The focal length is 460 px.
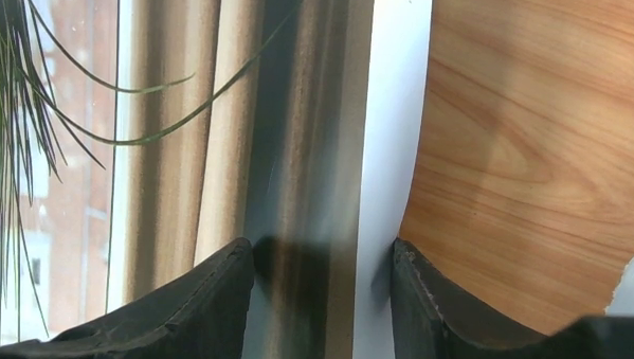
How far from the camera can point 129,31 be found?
20.0cm

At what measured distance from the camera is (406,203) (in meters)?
0.18

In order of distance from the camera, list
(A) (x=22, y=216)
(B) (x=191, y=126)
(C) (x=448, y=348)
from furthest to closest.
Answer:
(A) (x=22, y=216) > (B) (x=191, y=126) > (C) (x=448, y=348)

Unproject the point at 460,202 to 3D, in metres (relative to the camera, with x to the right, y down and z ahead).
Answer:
(0.055, 0.009, 0.171)

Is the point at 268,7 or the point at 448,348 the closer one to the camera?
the point at 448,348

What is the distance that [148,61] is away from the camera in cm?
19.7

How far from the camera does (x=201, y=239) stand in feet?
0.63

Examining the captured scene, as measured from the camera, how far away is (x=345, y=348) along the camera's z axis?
0.536 feet

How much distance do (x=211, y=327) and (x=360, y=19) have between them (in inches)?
4.38

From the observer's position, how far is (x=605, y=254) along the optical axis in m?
0.16

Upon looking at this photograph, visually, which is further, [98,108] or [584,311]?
[98,108]

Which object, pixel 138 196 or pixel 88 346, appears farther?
pixel 138 196

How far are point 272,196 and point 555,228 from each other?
0.11m

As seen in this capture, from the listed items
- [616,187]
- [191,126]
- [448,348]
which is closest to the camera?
[448,348]

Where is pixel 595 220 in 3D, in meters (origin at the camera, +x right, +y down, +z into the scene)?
(0.101, 0.015, 0.160)

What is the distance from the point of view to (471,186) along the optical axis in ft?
0.56

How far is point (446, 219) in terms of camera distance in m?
0.17

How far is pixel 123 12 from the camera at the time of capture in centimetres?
20.1

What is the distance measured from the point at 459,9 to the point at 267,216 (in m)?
0.11

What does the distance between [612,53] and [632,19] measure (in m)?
0.01

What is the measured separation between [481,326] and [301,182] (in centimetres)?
10.2

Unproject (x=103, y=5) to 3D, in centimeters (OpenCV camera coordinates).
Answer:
(-9.4, -7.6, 20.5)

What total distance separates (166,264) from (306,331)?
0.07 m
